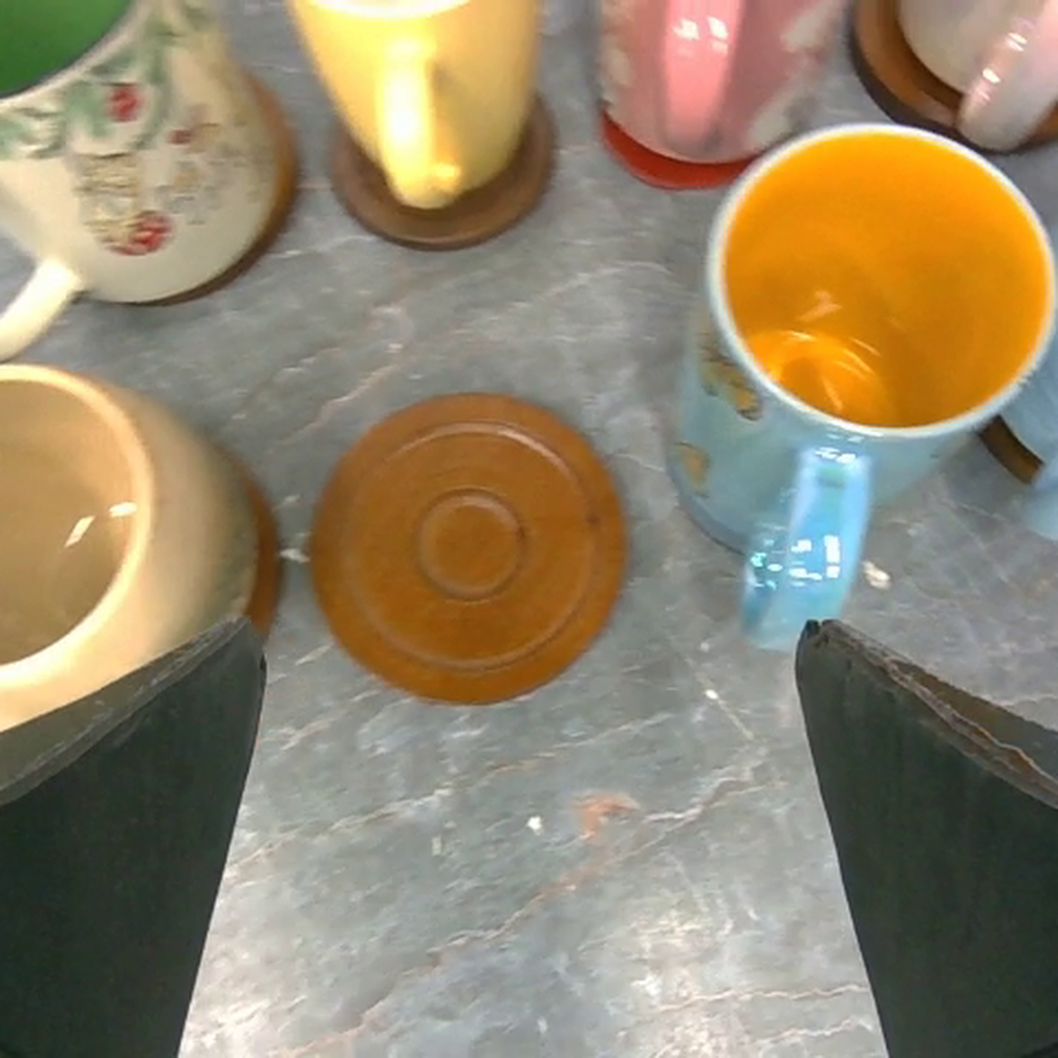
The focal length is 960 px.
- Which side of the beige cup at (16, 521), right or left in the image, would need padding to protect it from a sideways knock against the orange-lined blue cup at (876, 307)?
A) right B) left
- A)
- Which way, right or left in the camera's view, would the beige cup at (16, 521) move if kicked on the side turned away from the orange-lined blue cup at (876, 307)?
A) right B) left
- A)
